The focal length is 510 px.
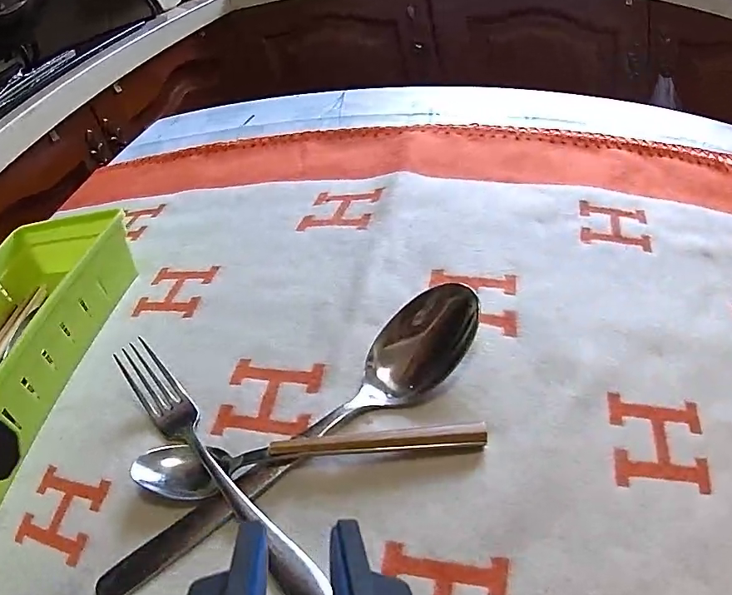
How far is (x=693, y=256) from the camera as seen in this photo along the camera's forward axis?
0.261 m

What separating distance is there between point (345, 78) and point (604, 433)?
2.730 feet

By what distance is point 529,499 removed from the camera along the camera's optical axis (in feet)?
0.565

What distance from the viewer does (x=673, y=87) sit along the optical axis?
69.4 centimetres

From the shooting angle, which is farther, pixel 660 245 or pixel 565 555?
pixel 660 245

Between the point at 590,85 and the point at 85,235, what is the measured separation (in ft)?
2.610

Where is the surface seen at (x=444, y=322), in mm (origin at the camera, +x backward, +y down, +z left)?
(-212, 10, -33)

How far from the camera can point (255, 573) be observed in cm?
8.9

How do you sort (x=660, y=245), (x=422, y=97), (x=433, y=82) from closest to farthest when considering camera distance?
(x=660, y=245)
(x=422, y=97)
(x=433, y=82)

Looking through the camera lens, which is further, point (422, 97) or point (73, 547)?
point (422, 97)

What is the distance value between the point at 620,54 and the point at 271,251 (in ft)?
2.419

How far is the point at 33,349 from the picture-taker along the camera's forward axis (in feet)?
0.741

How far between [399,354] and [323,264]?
0.312 ft

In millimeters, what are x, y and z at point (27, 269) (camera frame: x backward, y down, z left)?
(-329, -34, 256)

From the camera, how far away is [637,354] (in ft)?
0.707

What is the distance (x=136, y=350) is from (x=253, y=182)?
17.2 centimetres

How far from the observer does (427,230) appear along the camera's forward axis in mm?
299

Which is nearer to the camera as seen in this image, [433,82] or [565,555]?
[565,555]

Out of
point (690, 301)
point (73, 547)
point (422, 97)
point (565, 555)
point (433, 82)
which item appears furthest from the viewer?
point (433, 82)

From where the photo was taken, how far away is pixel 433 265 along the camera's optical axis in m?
0.277

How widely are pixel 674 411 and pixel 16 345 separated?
1.028 feet

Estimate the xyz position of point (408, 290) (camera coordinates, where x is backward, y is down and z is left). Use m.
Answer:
(-0.263, -0.004, -0.022)

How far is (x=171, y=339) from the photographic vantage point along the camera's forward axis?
26.4cm
